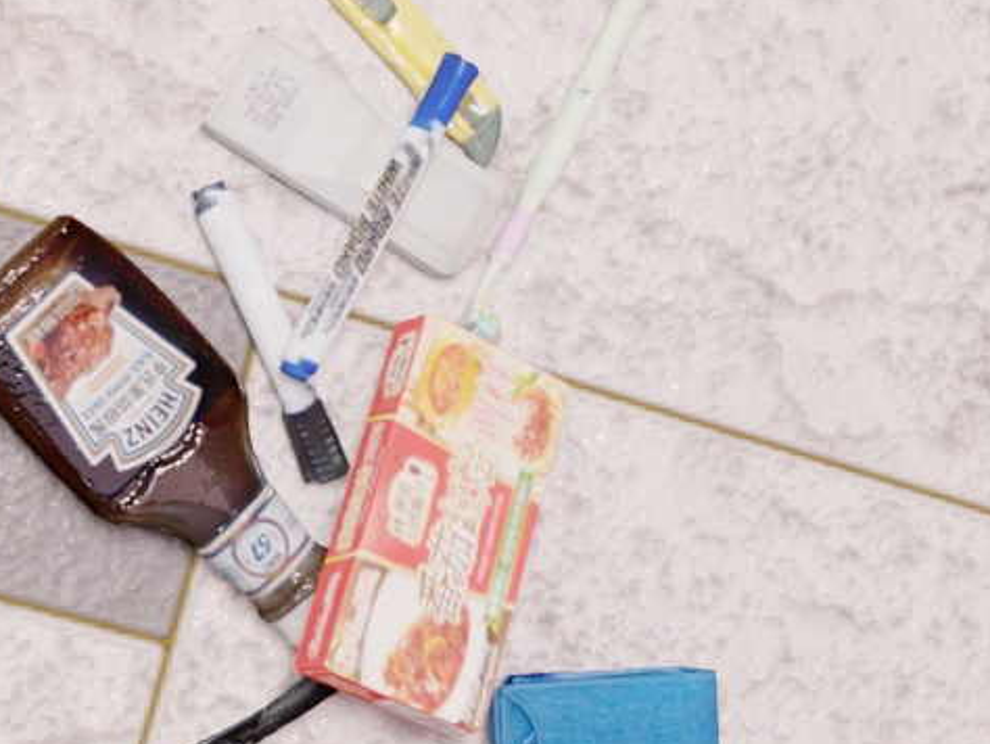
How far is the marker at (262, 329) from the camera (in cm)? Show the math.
Opposite edges: (207, 185), (331, 482)
Actual size across the line of sight ≈ 13.1 cm
Apparent size = √((331 - 207)² + (482 - 185)²) = 322 px
Focal length ≈ 1920 px
Depth = focal length × actual size / apparent size = 1920 × 13.1 / 322 = 78.1 cm
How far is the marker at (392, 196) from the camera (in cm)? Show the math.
Opposite edges: (465, 58), (292, 377)
Actual size across the line of sight ≈ 14.6 cm
Apparent size = √((465 - 292)² + (377 - 58)²) = 363 px
Depth = focal length × actual size / apparent size = 1920 × 14.6 / 363 = 77.2 cm
